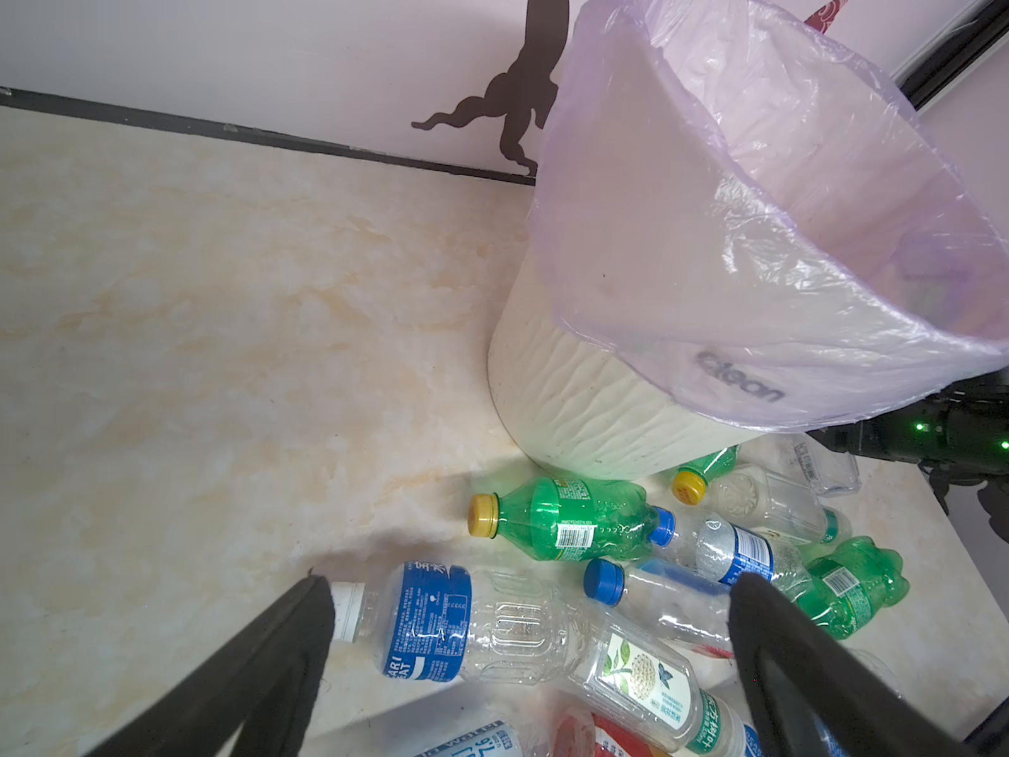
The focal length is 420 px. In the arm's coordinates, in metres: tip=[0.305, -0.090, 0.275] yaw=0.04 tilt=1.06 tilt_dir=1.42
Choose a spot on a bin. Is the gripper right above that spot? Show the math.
Bin: at (569, 393)
Spot straight below the gripper: (409, 633)
Offset right in the picture: about 0.084 m
Offset up in the picture: about 0.136 m
Picture right, in the arm's axes = (cos(yaw), sin(yaw)) = (cos(0.04), sin(0.04)) = (0.999, 0.040)
Picture up, in the arm's axes = (-sin(yaw), cos(yaw)) = (-0.040, 0.999)
Move = offset right * picture right + offset up * picture up = 0.084 * (0.999, 0.040) + 0.136 * (-0.040, 0.999) = (0.078, 0.139) m
Goal = tip + move = (0.305, -0.090) + (0.078, 0.139) = (0.383, 0.049) m
Distance to move = sqrt(0.078^2 + 0.139^2) = 0.159 m
Lined up (within 0.02 m)? 0.159 >= 0.02, so no
